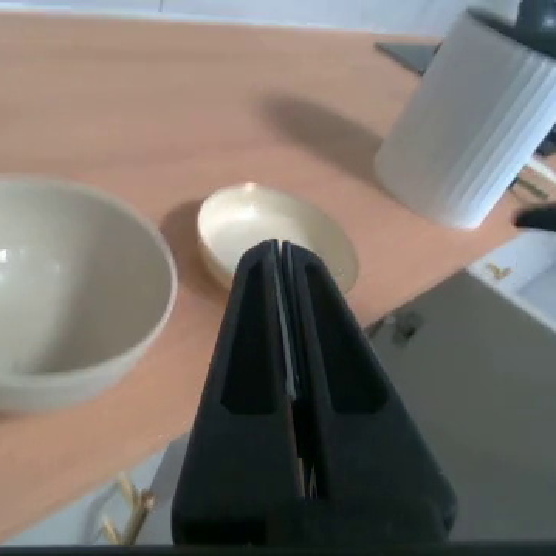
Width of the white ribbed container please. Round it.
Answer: The white ribbed container: about 14 centimeters.
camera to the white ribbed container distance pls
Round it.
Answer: Looks like 49 centimeters.
